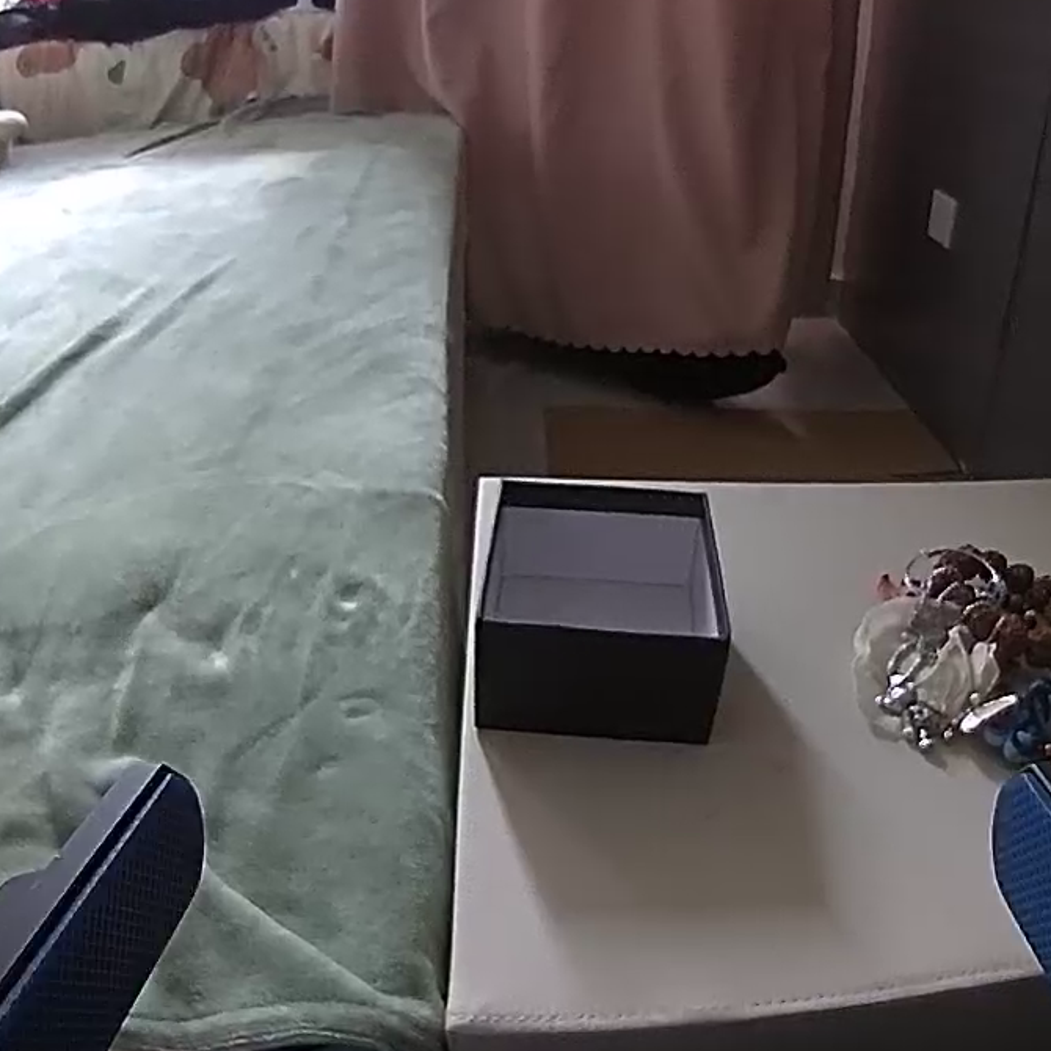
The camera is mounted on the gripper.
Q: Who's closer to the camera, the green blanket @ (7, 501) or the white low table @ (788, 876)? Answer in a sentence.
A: Of the green blanket @ (7, 501) and the white low table @ (788, 876), nearest the camera position is the white low table.
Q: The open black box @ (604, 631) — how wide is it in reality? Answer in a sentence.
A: For the open black box @ (604, 631), the width is 105 mm.
